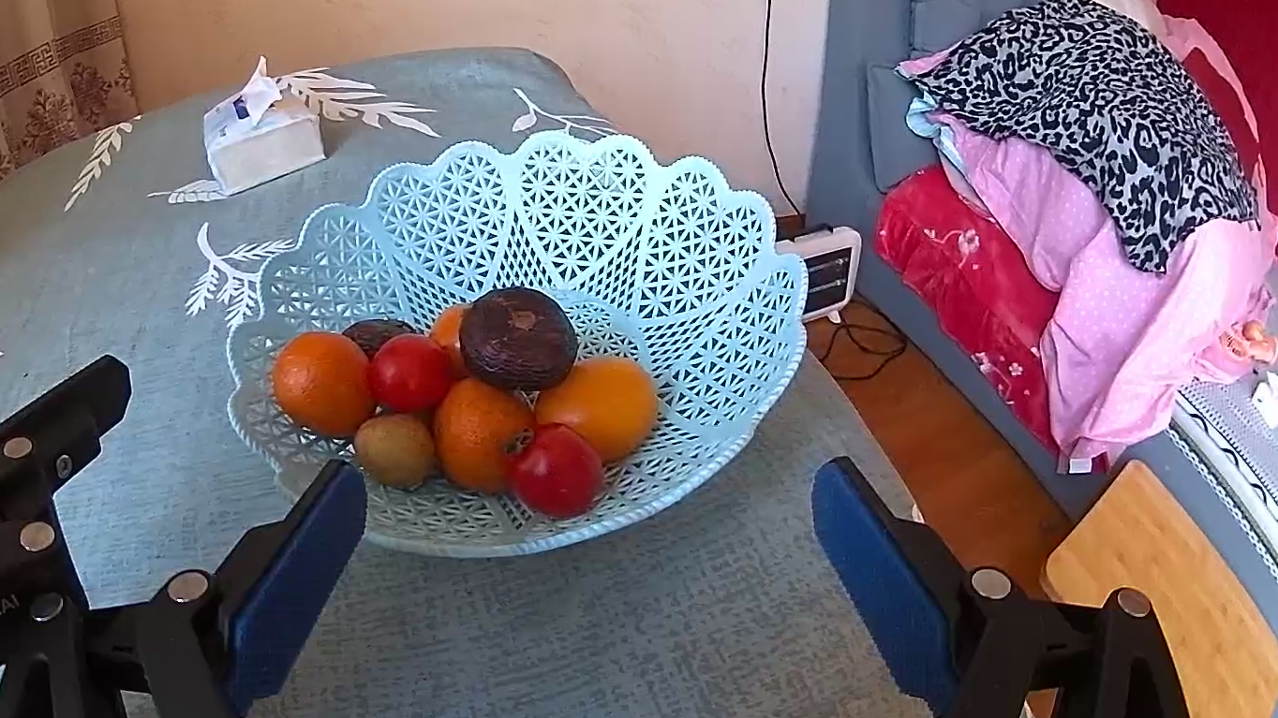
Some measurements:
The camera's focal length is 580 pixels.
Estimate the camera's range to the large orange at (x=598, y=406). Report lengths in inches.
Its depth is about 7.2 in.
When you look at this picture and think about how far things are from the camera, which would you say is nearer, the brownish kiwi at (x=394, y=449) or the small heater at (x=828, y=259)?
It's the brownish kiwi.
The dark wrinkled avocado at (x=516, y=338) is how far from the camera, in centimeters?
The depth is 18.1 cm.
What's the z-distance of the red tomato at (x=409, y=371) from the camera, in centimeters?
Roughly 18.3 cm from the viewpoint.
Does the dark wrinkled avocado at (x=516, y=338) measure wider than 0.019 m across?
yes
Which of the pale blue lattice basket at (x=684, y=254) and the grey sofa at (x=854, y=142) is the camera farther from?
I think the grey sofa.
